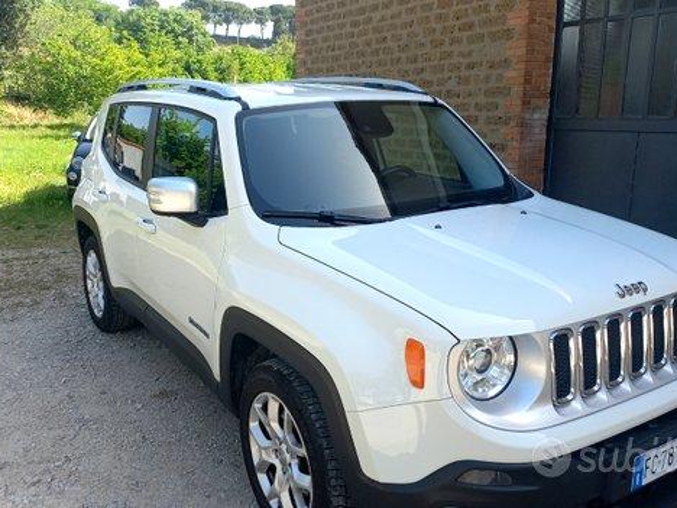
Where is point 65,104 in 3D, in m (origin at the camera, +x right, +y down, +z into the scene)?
(-12.25, -6.70, 29.51)

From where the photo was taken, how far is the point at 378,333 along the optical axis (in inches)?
84.8

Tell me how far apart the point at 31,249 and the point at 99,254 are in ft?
11.6

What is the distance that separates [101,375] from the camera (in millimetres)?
4251

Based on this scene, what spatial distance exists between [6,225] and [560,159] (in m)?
7.05

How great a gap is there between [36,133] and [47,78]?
5.93 m

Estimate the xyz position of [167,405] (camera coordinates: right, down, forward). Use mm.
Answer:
(-994, 881, 3843)

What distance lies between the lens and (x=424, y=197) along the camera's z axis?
314cm

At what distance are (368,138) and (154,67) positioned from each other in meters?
31.8

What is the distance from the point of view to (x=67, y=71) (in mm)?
28755

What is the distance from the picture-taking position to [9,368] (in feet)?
14.4

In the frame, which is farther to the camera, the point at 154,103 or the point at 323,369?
the point at 154,103

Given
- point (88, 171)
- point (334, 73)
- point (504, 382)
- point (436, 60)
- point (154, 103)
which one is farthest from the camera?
point (334, 73)

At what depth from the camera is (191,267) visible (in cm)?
318

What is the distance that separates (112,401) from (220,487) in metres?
1.17

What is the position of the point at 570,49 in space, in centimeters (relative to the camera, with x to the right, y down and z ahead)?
(229, -202, 680)

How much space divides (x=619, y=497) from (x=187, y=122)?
260 cm

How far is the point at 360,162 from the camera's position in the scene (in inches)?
124

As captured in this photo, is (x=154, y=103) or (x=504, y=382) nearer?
(x=504, y=382)

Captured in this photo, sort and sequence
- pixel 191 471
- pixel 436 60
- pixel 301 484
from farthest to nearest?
pixel 436 60, pixel 191 471, pixel 301 484

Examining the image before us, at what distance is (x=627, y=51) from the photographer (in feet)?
21.0

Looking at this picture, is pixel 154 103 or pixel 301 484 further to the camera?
pixel 154 103

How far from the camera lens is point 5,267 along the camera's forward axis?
6.92 metres
